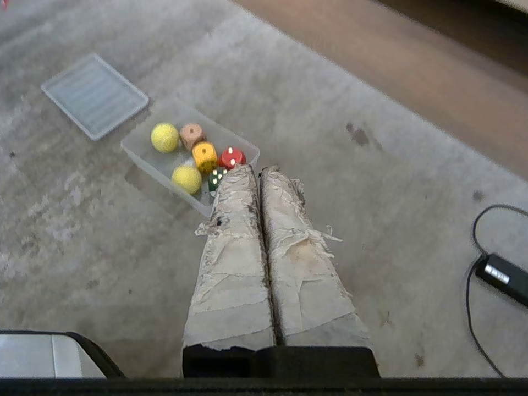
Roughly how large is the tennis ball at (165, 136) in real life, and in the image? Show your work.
Physical span ≈ 6.7 cm
Edge pixels: (165, 123), (165, 152)
Span in the image = 152 - 123 = 29 px
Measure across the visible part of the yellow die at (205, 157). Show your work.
Physical span ≈ 6.8 cm
Edge pixels: (200, 142), (210, 171)
Span in the image = √((210 - 200)² + (171 - 142)²) = 31 px
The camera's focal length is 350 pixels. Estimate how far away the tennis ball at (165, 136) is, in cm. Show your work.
Depth = focal length × physical span / span in the image = 350 × 6.7 / 29 = 80.9 cm
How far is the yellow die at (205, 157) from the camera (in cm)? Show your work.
Depth = focal length × physical span / span in the image = 350 × 6.8 / 31 = 76.8 cm
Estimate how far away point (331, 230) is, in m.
0.733
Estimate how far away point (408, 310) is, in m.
0.654
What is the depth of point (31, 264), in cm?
72.8
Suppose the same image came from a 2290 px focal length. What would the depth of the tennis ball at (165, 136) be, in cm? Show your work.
Depth = focal length × physical span / span in the image = 2290 × 6.7 / 29 = 529.1 cm
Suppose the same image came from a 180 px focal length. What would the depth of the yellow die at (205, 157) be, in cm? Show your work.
Depth = focal length × physical span / span in the image = 180 × 6.8 / 31 = 39.5 cm
